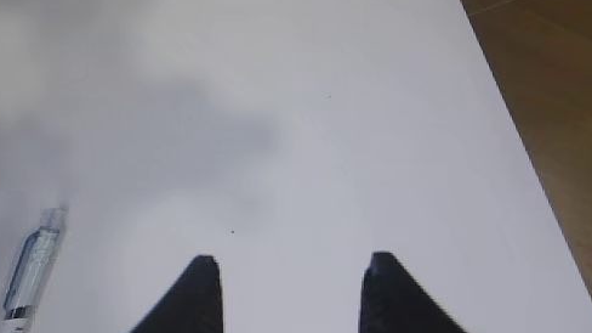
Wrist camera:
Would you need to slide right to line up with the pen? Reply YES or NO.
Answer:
NO
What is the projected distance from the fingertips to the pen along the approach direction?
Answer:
Approximately 7.2 in
